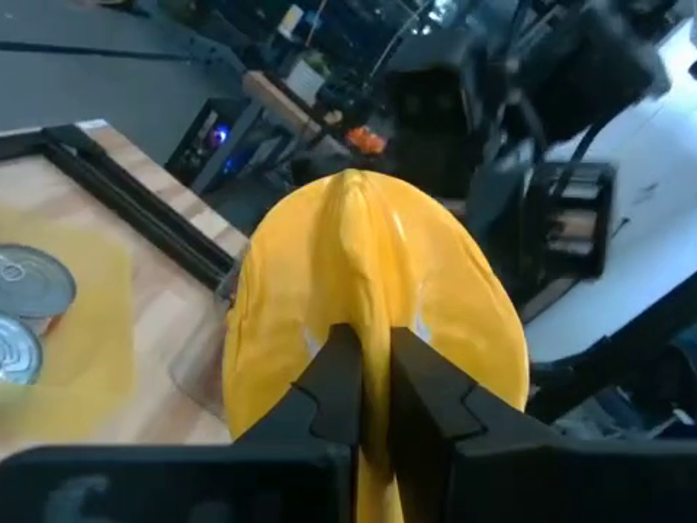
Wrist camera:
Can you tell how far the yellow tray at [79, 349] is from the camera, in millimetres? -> 421 mm.
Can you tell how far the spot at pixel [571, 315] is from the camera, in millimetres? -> 4437 mm.
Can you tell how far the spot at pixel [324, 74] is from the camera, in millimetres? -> 2041 mm.
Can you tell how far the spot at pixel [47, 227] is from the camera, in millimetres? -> 429 mm.
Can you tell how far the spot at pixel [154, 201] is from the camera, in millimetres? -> 665 mm.
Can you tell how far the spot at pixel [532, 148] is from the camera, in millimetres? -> 289 mm.
